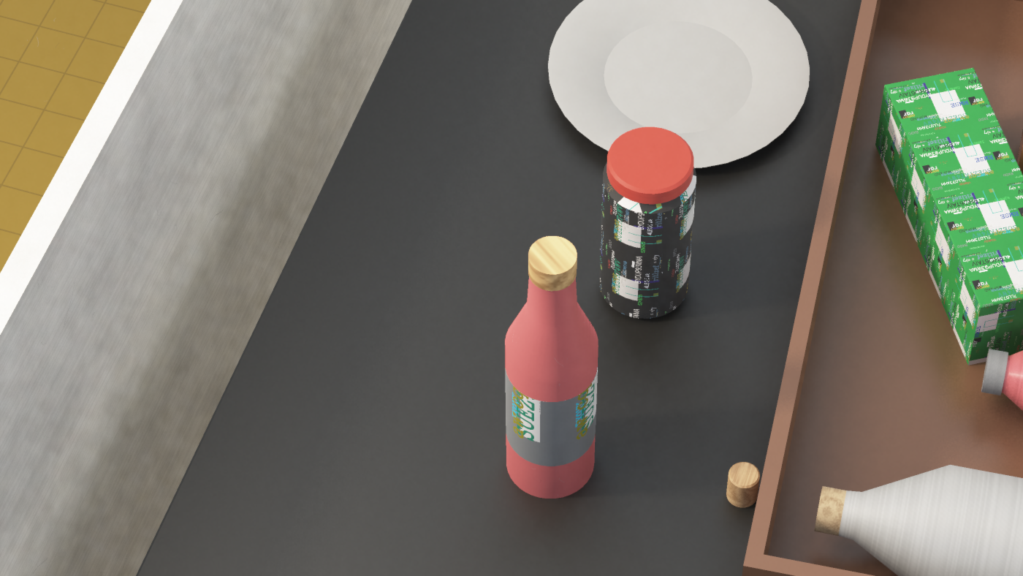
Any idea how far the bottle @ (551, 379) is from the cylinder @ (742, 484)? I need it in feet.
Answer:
Measured in 3D, the distance from the bottle @ (551, 379) to the cylinder @ (742, 484) is 0.6 feet.
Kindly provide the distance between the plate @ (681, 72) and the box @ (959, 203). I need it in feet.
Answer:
Taking depth into account, the plate @ (681, 72) and the box @ (959, 203) are 0.9 feet apart.
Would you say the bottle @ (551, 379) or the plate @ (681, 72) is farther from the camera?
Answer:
Between the bottle @ (551, 379) and the plate @ (681, 72), the more distant from the lens is the plate.
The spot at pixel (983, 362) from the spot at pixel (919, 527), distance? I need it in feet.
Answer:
Between the spot at pixel (983, 362) and the spot at pixel (919, 527), the distance is 0.7 feet.
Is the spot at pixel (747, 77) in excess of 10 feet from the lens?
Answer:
no
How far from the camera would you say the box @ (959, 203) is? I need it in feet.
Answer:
The scene depth at the box @ (959, 203) is 6.4 feet.
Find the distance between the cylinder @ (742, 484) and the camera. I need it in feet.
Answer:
Looking through the camera, the cylinder @ (742, 484) is about 6.2 feet away.
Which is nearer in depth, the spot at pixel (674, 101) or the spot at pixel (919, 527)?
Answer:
Between the spot at pixel (674, 101) and the spot at pixel (919, 527), the lens is nearest to the spot at pixel (919, 527).
